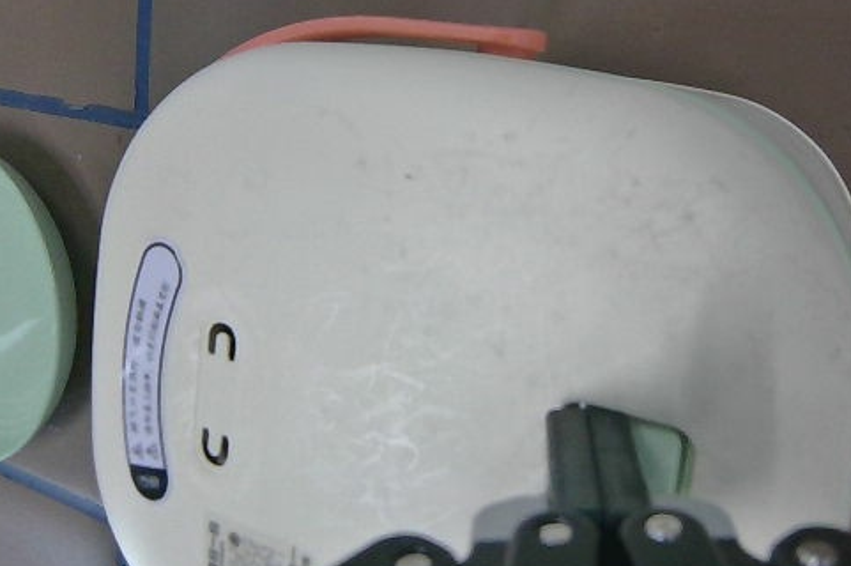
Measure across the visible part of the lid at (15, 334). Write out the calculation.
Real span ≈ 16.9 cm
Edge pixels: (15, 174), (15, 451)
Apparent span = 451 - 174 = 277 px
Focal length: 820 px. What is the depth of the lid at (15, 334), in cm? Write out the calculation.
Depth = focal length · real span / apparent span = 820 · 16.9 / 277 = 50.0 cm
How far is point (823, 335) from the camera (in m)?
0.148
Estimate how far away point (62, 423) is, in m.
0.499
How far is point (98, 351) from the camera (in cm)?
20.8
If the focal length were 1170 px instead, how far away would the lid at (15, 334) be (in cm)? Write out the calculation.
Depth = focal length · real span / apparent span = 1170 · 16.9 / 277 = 71.4 cm
